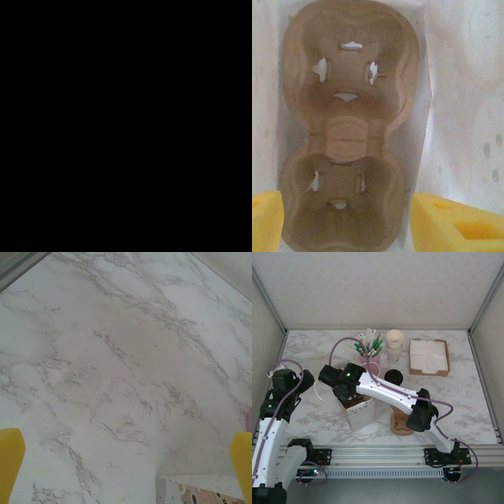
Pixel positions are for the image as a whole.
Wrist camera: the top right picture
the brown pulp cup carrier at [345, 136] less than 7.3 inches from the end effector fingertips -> Yes
